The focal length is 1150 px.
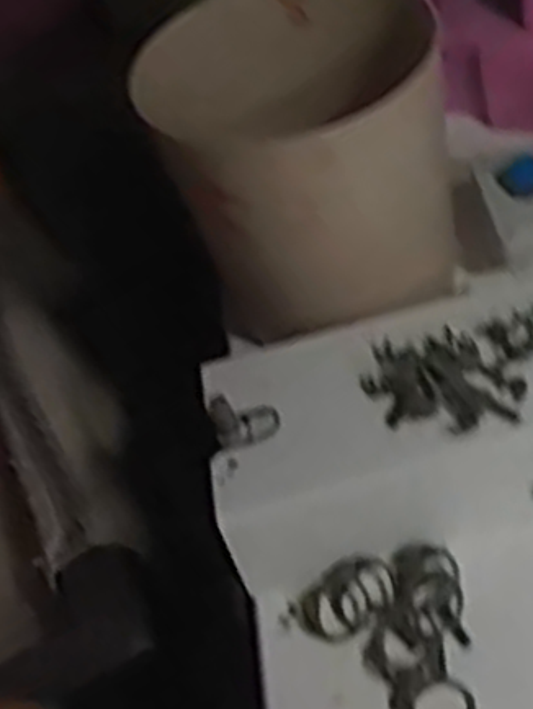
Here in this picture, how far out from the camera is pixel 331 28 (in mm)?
470

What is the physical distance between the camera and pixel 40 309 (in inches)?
28.32

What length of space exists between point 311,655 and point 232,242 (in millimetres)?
155

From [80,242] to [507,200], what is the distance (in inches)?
13.12

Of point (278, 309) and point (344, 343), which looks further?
point (278, 309)

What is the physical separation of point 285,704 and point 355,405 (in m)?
0.10

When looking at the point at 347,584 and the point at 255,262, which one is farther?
the point at 255,262

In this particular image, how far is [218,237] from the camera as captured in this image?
0.45 meters

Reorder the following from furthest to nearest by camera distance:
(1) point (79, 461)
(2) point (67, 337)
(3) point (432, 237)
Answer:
(2) point (67, 337)
(1) point (79, 461)
(3) point (432, 237)

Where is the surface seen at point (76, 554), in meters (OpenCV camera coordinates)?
(-0.082, 0.086, 0.532)

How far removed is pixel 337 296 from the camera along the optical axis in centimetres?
45.4

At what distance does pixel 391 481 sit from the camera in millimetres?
376

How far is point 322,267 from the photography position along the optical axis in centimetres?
44.1

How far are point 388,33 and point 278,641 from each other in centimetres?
23.1

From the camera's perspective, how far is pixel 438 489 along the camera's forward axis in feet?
1.25

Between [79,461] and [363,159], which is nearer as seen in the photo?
[363,159]

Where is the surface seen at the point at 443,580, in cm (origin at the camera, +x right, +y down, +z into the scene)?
(5.8, 7.4, 38.3)

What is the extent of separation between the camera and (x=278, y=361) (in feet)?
1.38

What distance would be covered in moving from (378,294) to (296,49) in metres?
0.11

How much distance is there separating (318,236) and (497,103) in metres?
0.15

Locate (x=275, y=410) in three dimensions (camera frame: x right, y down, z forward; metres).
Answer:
(0.003, 0.019, 0.406)

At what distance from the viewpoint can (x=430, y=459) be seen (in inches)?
14.68

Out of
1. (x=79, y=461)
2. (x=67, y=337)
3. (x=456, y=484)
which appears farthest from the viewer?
(x=67, y=337)
